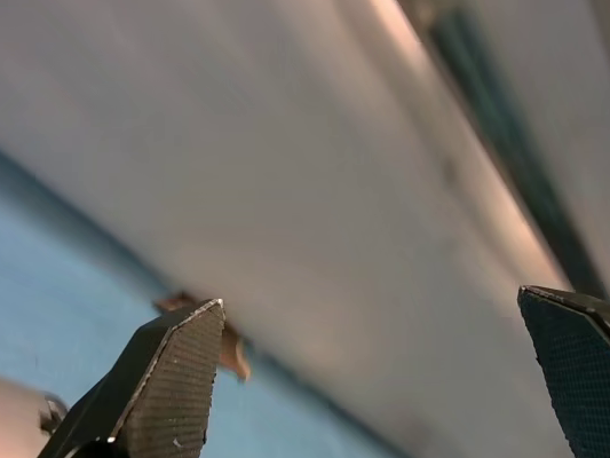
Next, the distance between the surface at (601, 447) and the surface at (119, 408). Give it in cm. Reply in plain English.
The direct distance between the surface at (601, 447) and the surface at (119, 408) works out to 7.6 cm.

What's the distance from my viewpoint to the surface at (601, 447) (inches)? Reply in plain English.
The surface at (601, 447) lies at roughly 2.8 in from the camera.

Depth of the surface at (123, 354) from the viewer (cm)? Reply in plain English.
From the lens, the surface at (123, 354) is about 7.6 cm away.

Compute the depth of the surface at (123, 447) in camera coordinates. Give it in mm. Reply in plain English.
The range from the camera to the surface at (123, 447) is 61 mm.

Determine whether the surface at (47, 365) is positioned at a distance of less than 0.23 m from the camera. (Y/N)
N

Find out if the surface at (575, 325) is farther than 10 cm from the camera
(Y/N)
N

